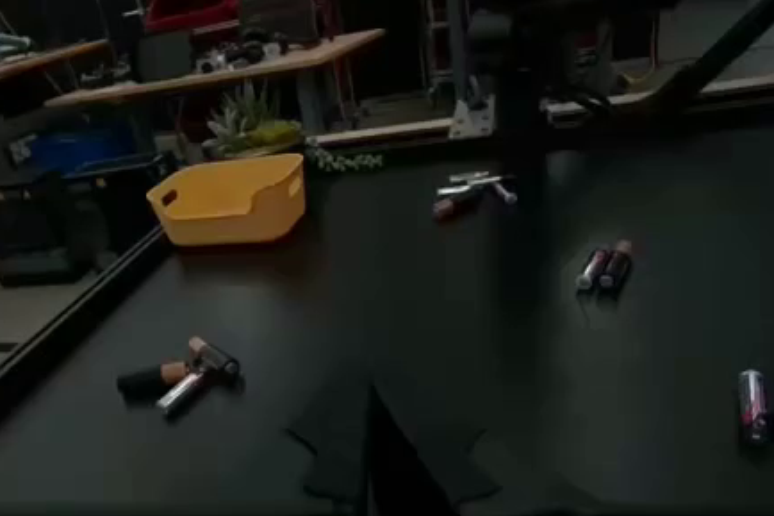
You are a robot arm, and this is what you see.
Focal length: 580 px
Sorting detections by x ascending, would the yellow tray near 257,213 come before or after an object sitting exactly at the image centre? before
If this image were projected onto a see-through screen, is the battery near 753,397 on the left or right for viewers on the projector's side? right
Because of the yellow tray near 257,213, which side of the frame is the safe lane, left or right? right
